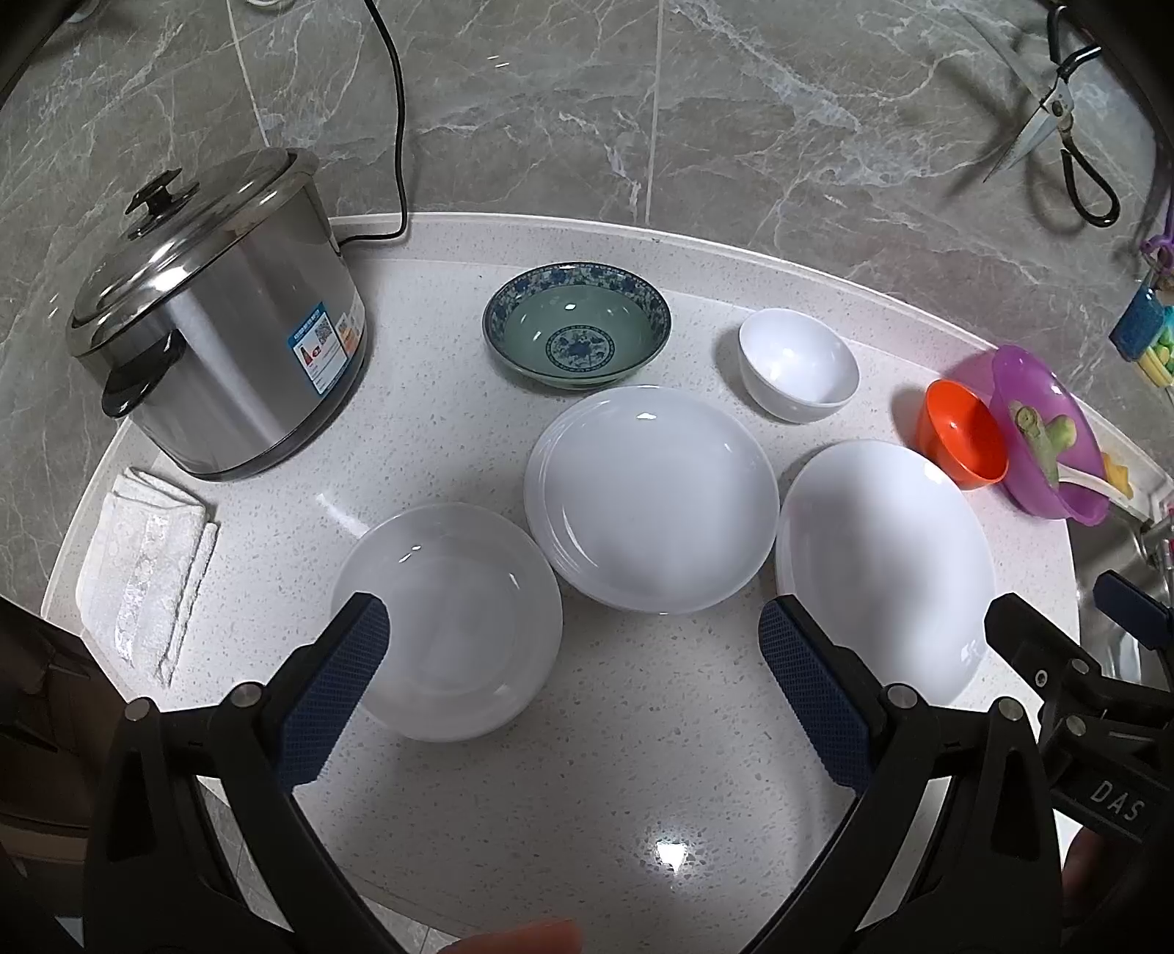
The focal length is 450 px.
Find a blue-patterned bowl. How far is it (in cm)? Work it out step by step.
Location: (577, 335)
Endpoints: (483, 326), (670, 326)
Apparent size = 670 - 483 = 187 px
Physical size: about 17.4 cm
Depth = focal length * physical size / apparent size = 450 * 17.4 / 187 = 41.9 cm
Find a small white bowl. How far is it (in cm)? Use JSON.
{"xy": [799, 362], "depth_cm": 42.8}
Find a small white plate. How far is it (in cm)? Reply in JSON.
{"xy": [447, 616], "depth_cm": 29.1}
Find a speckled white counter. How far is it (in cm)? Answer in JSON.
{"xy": [646, 770], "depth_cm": 25.9}
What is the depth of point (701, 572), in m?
0.313
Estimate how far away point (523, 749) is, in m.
0.267
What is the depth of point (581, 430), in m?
0.360
